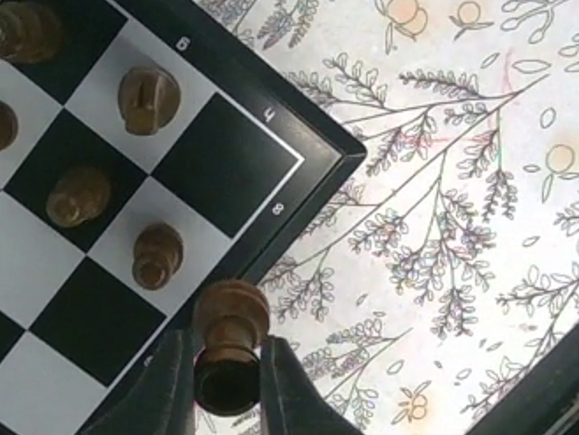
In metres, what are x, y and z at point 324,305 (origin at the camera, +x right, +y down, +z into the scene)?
(0.011, 0.029, 0.251)

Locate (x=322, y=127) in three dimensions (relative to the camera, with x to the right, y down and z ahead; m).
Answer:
(0.009, -0.026, 0.224)

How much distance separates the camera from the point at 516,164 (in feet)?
0.807

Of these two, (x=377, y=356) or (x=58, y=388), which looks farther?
(x=377, y=356)

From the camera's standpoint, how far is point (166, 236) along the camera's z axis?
0.222 metres

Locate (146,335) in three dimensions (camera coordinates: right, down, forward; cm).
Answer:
(-4.5, 3.7, 23.3)

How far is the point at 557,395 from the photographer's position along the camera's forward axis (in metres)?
0.268

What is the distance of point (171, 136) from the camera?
0.221 metres

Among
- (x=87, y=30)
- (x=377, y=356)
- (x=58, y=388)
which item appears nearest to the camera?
(x=87, y=30)

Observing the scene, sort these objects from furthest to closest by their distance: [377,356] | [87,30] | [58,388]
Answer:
[377,356] → [58,388] → [87,30]

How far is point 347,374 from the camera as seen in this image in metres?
0.257

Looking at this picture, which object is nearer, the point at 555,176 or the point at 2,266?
the point at 2,266

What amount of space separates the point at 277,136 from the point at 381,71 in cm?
4.1

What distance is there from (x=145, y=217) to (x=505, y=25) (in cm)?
12.4

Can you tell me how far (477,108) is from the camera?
0.242m

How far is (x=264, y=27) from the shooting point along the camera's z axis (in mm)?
233

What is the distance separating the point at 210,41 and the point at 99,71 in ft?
0.108

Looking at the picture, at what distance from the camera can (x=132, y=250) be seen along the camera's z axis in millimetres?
228

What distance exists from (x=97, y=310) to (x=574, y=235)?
155 millimetres

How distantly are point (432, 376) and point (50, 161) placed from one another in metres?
0.144

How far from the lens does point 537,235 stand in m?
0.251

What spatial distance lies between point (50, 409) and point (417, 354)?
12.3 centimetres
